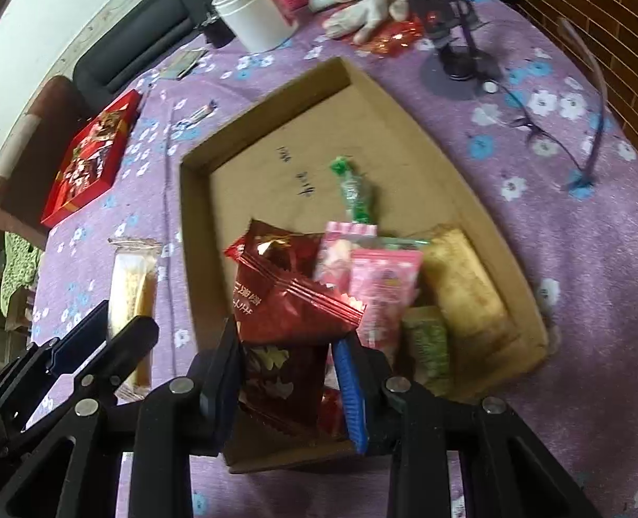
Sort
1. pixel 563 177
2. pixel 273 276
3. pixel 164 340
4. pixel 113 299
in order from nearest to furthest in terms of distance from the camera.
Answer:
1. pixel 273 276
2. pixel 113 299
3. pixel 563 177
4. pixel 164 340

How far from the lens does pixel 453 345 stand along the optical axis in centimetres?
17.9

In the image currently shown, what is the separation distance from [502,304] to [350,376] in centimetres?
13.1

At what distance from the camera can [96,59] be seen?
3.741 feet

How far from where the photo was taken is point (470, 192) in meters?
0.175

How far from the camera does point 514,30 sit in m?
0.218

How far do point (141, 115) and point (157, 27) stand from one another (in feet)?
3.448

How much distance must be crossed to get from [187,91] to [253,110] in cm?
25.5

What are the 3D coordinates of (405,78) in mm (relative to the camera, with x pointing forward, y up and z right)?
(273, 173, 88)

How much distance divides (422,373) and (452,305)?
0.148 ft

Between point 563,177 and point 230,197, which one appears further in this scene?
point 230,197

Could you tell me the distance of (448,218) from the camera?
211 millimetres

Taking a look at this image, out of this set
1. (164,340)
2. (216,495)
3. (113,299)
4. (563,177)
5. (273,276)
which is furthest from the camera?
(164,340)

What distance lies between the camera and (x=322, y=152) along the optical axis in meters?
0.280

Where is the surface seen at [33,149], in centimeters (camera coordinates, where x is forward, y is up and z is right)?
(106.5, 52.9, -141.5)

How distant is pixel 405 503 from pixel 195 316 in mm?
218

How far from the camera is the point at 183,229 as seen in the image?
0.274m

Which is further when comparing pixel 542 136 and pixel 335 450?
pixel 542 136

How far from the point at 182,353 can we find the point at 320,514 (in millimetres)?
185

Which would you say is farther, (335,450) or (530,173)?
(530,173)

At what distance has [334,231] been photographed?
23.0 centimetres

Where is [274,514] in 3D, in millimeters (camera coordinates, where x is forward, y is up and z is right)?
(180, -188, -26)

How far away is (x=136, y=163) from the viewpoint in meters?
0.441
